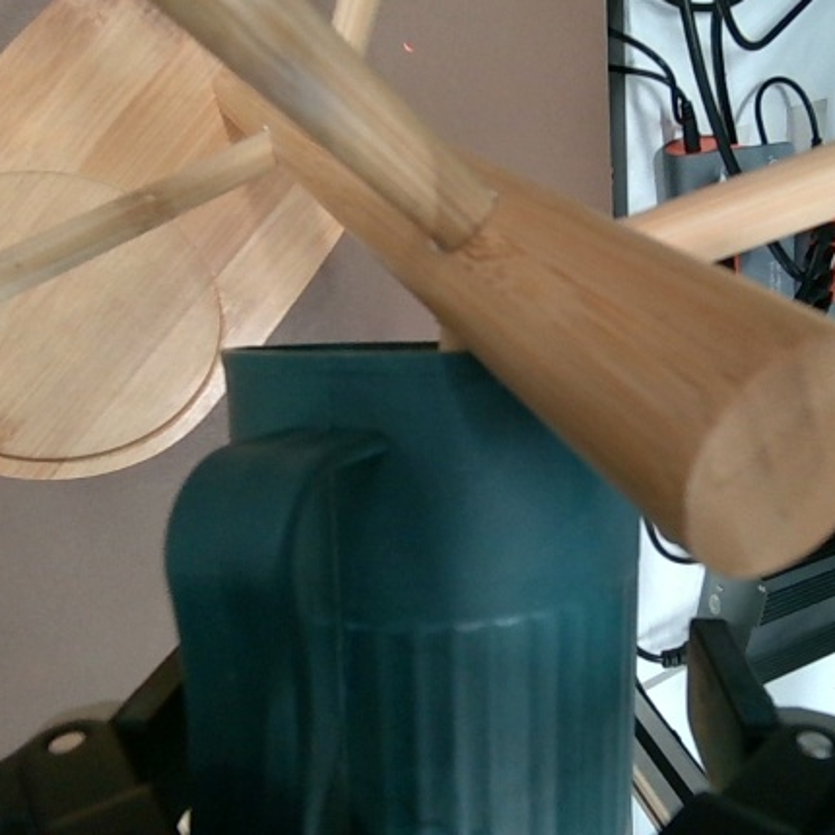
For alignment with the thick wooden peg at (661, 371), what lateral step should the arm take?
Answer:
From here, 2.3 centimeters right.
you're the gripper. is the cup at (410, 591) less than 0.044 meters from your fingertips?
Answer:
no
